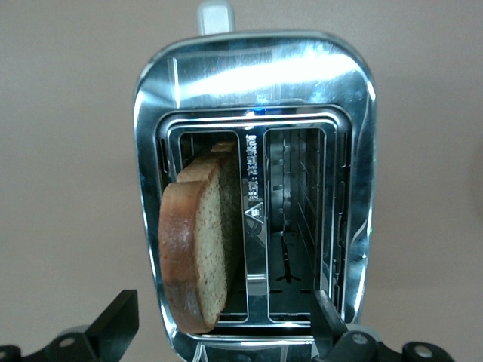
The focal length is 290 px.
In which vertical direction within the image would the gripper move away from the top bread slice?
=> down
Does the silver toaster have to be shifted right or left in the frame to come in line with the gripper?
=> left
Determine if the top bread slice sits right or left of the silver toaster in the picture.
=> left
